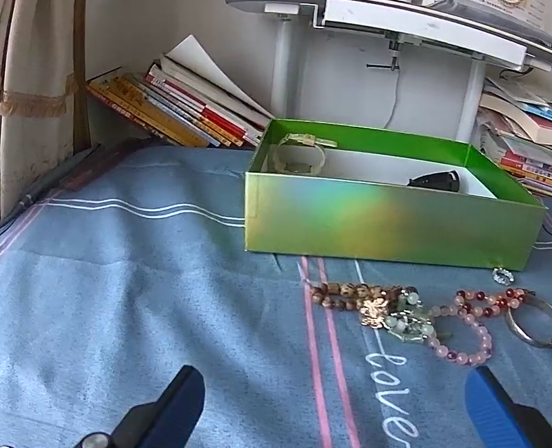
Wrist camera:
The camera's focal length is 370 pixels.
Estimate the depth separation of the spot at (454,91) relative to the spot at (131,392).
About 43 centimetres.

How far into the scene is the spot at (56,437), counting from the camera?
About 15 centimetres.

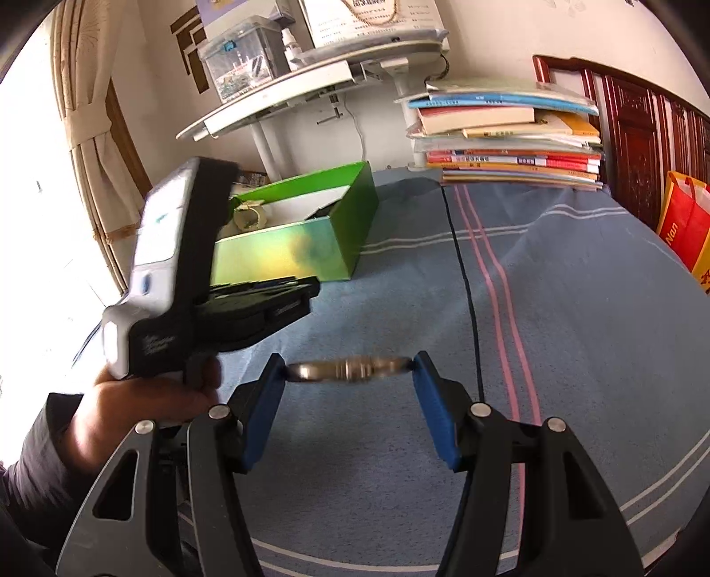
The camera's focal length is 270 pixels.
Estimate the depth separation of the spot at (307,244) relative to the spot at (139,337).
About 18 centimetres.

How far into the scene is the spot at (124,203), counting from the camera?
About 45 centimetres.

